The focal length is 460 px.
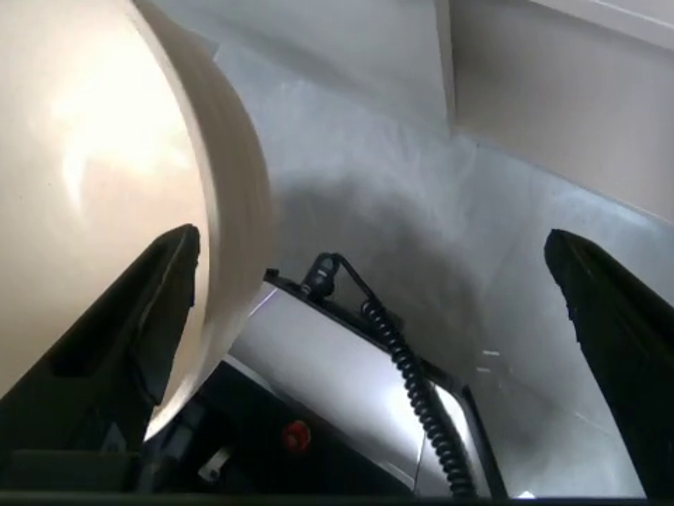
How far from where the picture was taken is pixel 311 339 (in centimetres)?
44.7

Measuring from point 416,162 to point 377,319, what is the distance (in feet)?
0.96

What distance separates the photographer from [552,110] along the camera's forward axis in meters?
0.48

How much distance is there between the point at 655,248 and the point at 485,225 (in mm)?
205

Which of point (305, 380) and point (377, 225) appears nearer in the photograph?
point (305, 380)

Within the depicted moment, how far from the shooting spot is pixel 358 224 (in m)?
0.67

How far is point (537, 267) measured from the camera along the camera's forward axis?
0.60 m

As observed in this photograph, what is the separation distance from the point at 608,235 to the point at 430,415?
35.9 cm

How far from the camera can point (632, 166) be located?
455 millimetres

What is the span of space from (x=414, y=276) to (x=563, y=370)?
0.23m

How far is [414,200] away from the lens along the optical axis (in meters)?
0.64

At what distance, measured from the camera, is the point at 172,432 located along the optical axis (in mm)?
518

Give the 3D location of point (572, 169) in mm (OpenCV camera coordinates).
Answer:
(242, -86, 468)

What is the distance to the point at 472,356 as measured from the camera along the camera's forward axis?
0.62m

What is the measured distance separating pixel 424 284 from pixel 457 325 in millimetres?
70

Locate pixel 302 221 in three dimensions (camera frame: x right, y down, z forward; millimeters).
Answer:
(-51, -48, 691)

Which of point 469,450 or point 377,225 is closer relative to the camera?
point 469,450

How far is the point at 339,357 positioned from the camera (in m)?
0.44

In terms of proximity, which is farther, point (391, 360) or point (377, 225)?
point (377, 225)

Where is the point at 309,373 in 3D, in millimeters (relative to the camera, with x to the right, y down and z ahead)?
(-27, 117, 448)

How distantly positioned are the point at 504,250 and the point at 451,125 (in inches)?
8.52
